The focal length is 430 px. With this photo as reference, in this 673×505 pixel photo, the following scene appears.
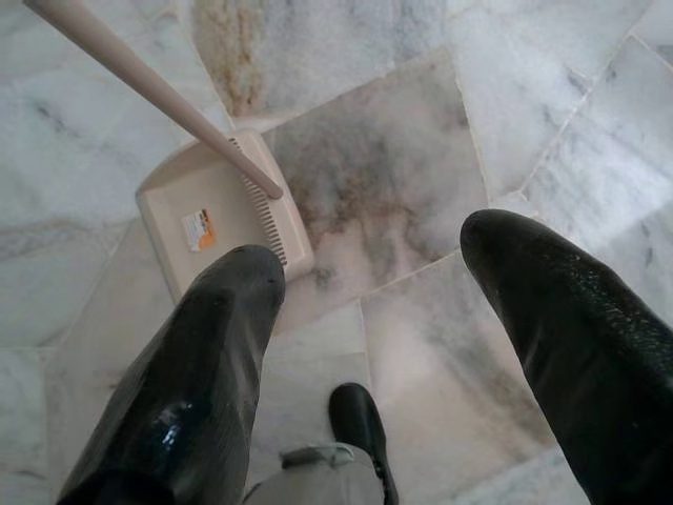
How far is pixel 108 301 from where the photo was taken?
68.0cm

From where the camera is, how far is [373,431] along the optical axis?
1.932ft

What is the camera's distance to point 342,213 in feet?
2.179

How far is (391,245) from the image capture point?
2.144 ft

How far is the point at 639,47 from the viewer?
2.197 ft

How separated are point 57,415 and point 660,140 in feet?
3.388

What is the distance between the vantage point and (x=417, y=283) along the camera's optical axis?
2.114 feet

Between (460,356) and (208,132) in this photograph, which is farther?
(460,356)

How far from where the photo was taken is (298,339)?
64.6 centimetres

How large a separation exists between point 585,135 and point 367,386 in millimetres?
511

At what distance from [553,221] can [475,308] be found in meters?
0.178

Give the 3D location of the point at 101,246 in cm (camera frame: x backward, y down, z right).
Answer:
(-69.2, -0.1, -38.4)

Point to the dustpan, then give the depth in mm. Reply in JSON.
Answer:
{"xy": [211, 225], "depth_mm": 660}

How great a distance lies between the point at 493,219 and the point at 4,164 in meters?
0.898

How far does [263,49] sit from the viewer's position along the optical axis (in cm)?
71.3

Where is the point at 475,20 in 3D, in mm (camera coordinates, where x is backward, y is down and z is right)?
(-691, -370, 227)

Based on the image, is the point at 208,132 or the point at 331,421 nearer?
the point at 208,132

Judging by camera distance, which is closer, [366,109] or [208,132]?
[208,132]
